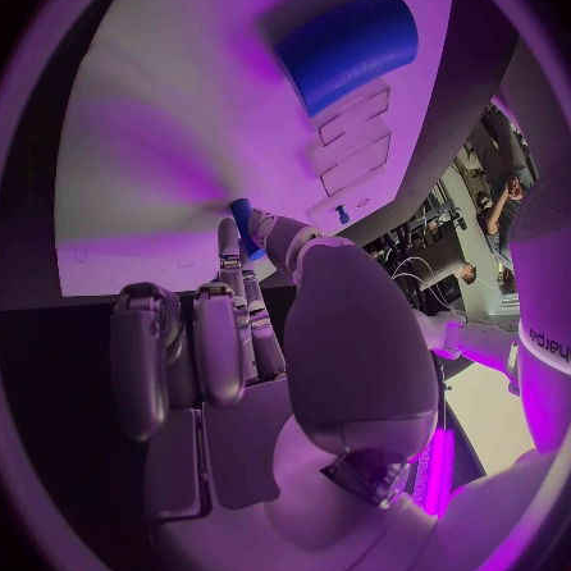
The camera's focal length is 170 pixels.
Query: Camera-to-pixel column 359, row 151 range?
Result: It's about 4.5 inches away.
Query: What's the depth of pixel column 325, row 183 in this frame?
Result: About 5.4 inches.
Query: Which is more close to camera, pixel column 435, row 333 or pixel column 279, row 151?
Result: Closer: pixel column 279, row 151
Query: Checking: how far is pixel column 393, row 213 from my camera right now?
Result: 16.1 inches, roughly.
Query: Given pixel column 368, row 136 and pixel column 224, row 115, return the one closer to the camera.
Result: Closer: pixel column 224, row 115
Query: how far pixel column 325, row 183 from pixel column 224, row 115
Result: Estimated: 3.7 inches.
